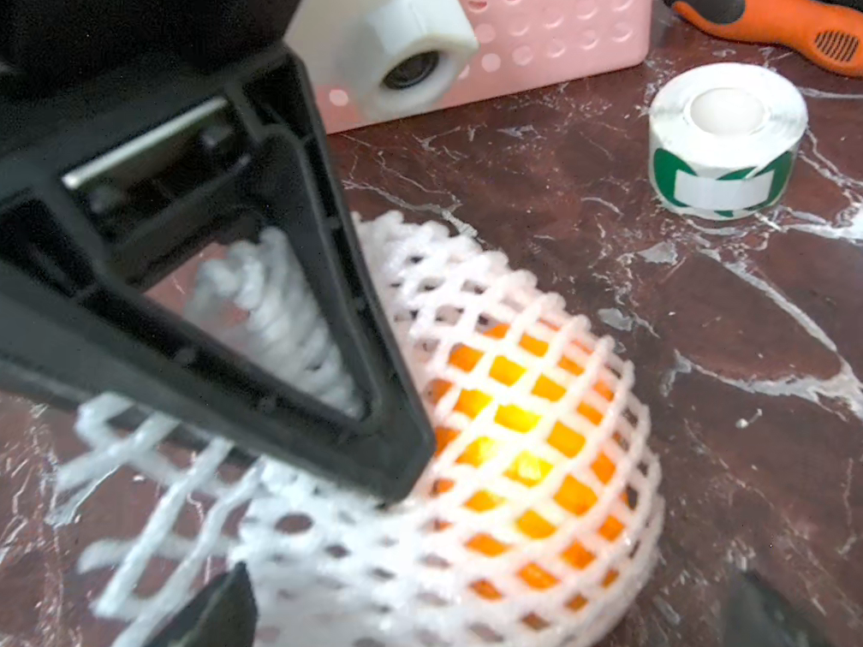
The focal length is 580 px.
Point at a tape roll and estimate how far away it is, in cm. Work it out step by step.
Position in the image: (731, 114)
Opposite edges: (728, 63), (728, 218)
Size in pixels = 218 - 63 = 155 px
True size ≈ 5.8 cm
Distance = focal length · true size / size in pixels = 580 · 5.8 / 155 = 21.7 cm
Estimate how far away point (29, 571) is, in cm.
20.0
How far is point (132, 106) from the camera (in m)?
0.09
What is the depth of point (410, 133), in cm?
28.8
